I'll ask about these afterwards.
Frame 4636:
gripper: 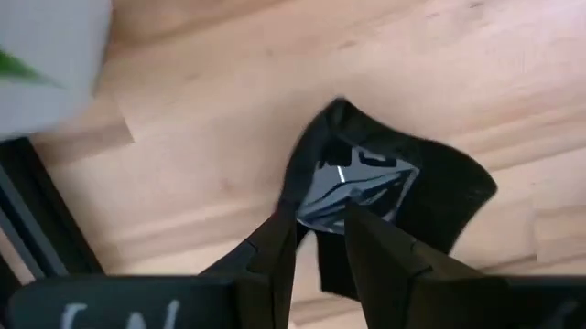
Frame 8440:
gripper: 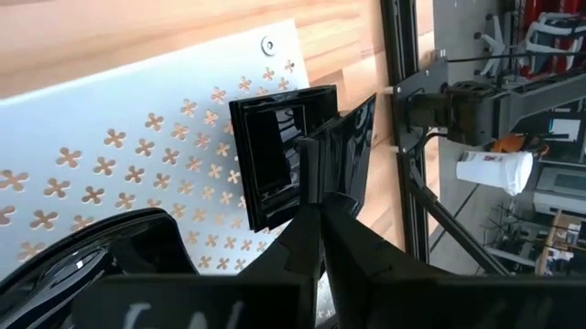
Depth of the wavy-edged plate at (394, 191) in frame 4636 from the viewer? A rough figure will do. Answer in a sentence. The wavy-edged plate at (394, 191) in frame 4636 lies at roughly 6 in from the camera.
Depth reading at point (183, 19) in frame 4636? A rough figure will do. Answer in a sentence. Seen from the camera, point (183, 19) in frame 4636 lies at a depth of 5 in.
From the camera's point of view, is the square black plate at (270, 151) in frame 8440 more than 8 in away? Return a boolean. false
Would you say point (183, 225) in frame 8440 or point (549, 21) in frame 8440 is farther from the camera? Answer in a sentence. Of point (183, 225) in frame 8440 and point (549, 21) in frame 8440, the one farther from the camera is point (549, 21) in frame 8440.
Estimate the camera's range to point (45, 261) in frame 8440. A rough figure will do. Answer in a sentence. By my estimate, point (45, 261) in frame 8440 is 3 in from the camera.
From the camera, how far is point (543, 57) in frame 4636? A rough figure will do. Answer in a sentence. Point (543, 57) in frame 4636 has a depth from the camera of 6 in.
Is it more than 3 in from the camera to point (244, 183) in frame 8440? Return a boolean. true
